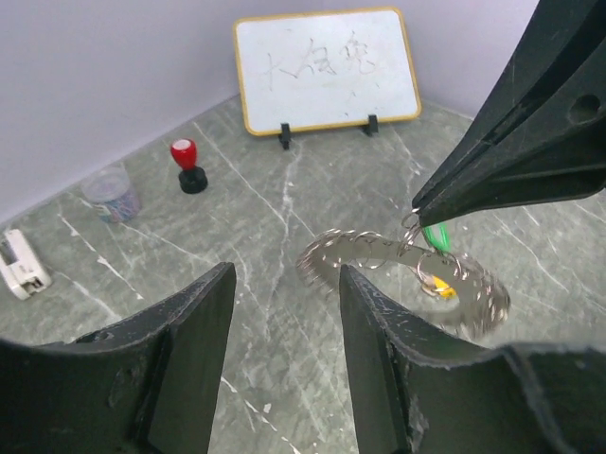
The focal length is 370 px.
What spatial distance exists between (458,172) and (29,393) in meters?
0.163

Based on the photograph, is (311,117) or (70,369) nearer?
(70,369)

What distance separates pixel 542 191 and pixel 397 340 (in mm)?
139

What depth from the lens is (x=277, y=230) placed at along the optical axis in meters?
0.496

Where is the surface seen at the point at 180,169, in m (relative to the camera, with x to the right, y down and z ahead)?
(-0.193, -0.095, 0.587)

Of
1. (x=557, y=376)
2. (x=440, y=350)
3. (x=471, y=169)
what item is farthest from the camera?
(x=471, y=169)

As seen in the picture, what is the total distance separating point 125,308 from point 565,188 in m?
0.425

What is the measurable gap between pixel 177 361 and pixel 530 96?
149 millimetres

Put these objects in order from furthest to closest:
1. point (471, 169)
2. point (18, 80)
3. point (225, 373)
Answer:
1. point (18, 80)
2. point (225, 373)
3. point (471, 169)

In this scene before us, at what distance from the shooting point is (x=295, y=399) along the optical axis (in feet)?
1.152

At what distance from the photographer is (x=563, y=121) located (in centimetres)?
12.4

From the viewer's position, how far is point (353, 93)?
0.624 metres

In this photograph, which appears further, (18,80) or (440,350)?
(18,80)

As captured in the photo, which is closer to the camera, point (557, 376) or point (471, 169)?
point (557, 376)

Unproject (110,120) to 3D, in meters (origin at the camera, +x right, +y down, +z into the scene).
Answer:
(-0.308, -0.175, 0.591)

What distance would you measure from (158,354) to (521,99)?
0.489 feet

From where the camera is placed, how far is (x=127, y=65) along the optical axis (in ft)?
1.870

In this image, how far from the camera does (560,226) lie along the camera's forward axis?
487 millimetres

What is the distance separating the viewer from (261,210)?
0.522 metres

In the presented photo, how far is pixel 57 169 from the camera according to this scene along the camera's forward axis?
56.5 centimetres

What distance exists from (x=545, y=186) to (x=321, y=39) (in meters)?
0.562

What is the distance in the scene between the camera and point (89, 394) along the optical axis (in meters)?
0.051

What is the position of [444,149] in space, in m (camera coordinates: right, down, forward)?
(0.233, -0.130, 0.604)
